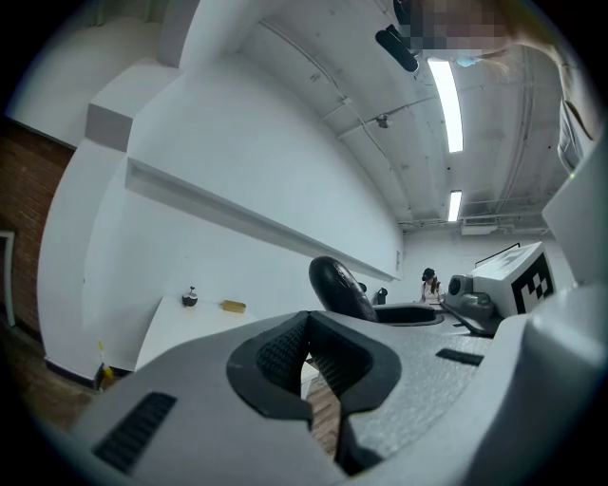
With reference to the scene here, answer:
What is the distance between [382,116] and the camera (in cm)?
130.6

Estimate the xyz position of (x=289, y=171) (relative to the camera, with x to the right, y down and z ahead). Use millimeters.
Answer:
(-156, -660, 1272)

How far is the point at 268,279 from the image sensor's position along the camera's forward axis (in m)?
1.244

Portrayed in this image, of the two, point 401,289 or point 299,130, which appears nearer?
point 299,130

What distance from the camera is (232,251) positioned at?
104.7 centimetres

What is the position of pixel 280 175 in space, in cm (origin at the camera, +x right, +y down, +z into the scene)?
(-22.3, -58.9, 120.4)

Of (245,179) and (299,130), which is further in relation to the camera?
(299,130)

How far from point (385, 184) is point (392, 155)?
0.667 m

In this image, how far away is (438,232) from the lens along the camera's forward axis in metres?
3.620

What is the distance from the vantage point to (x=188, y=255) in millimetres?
832

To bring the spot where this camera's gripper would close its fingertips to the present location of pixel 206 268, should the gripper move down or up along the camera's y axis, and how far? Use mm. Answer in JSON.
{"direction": "down", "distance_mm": 145}

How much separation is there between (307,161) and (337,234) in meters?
0.921

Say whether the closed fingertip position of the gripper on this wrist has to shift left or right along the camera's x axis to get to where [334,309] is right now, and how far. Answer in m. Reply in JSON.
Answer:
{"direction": "right", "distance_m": 0.018}

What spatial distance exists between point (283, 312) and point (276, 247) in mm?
661

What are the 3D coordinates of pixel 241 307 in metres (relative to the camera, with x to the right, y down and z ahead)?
(-0.480, 0.498, 0.969)

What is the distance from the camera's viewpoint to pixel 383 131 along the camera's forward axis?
1.806 metres

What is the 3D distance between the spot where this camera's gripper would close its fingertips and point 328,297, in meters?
0.022

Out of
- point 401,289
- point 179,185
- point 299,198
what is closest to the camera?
point 179,185

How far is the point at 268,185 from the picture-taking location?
111.8 cm

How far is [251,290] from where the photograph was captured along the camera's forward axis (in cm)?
113.0

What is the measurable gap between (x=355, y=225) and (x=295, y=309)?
143.2cm

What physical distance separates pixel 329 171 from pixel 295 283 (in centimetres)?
140.4

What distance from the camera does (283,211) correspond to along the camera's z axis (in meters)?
1.209

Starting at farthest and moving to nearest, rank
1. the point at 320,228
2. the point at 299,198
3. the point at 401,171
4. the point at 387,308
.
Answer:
1. the point at 401,171
2. the point at 320,228
3. the point at 299,198
4. the point at 387,308

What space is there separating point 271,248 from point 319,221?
1.938ft

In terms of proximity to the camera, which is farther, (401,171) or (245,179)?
(401,171)

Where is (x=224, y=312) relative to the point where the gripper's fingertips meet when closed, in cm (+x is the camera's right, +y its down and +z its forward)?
(-56.1, 43.8, 73.3)
